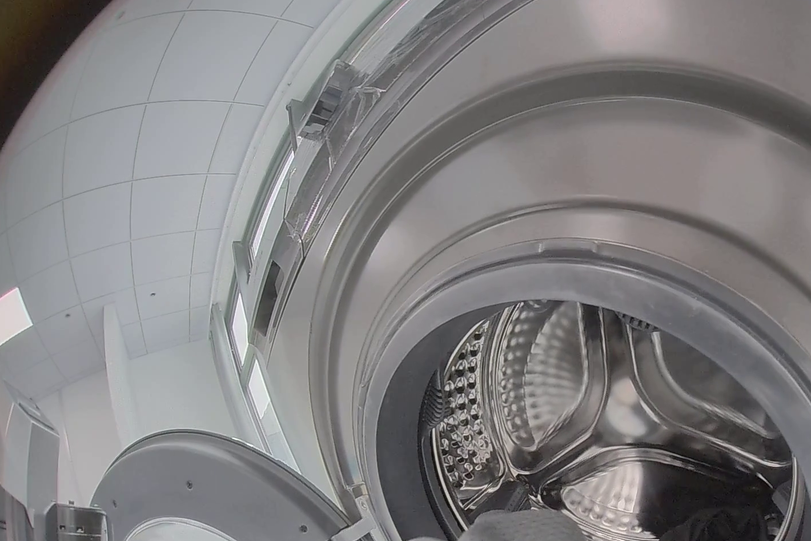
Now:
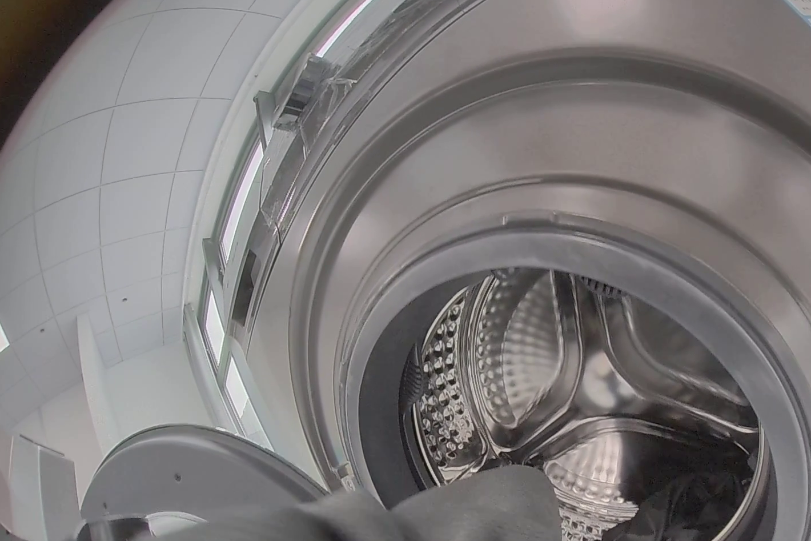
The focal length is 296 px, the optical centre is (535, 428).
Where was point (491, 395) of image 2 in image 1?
[511, 416]
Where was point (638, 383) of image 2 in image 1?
[661, 411]
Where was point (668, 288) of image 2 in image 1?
[718, 332]
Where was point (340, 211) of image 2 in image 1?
[364, 227]
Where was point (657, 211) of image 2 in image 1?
[708, 245]
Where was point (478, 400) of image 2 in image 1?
[498, 420]
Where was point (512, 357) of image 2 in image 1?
[534, 379]
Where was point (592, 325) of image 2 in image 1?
[617, 348]
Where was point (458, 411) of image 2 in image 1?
[478, 431]
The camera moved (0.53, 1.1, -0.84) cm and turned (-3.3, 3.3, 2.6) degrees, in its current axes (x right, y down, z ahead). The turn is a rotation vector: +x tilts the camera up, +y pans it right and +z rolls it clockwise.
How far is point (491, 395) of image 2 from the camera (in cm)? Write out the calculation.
In image 1: (511, 416)
Lens distortion: small
Corrected for the turn = (511, 416) rotated by (3.3, -3.3, -2.6) degrees = (493, 400)
Disparity in y = 400 - 395 = 5 px, too small to triangulate
Estimated depth ~ 51.5 cm
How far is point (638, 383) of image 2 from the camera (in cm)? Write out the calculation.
In image 1: (661, 411)
Lens distortion: small
Corrected for the turn = (661, 411) rotated by (3.3, -3.3, -2.6) degrees = (641, 389)
Disparity in y = 389 - 383 = 6 px, too small to triangulate
Estimated depth ~ 38.2 cm
